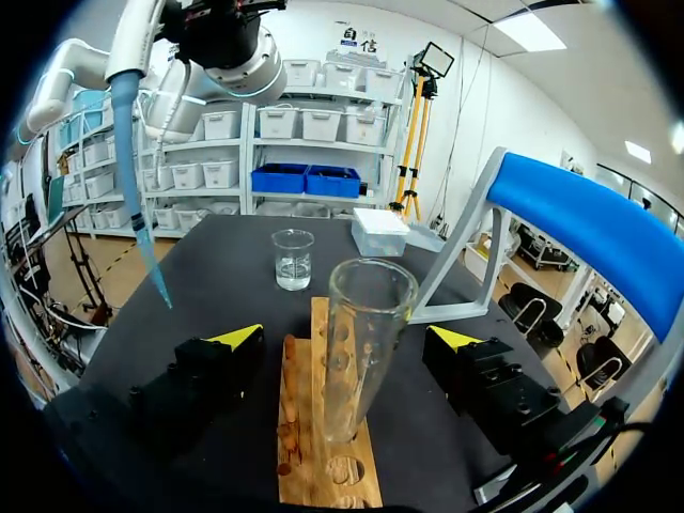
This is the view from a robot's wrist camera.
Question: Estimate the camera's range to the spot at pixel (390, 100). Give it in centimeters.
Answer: Close to 141.6 centimeters.

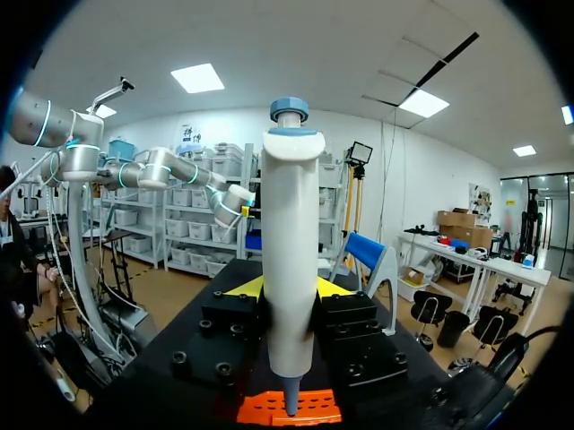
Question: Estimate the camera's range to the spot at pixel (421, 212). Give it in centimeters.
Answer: Close to 276.7 centimeters.

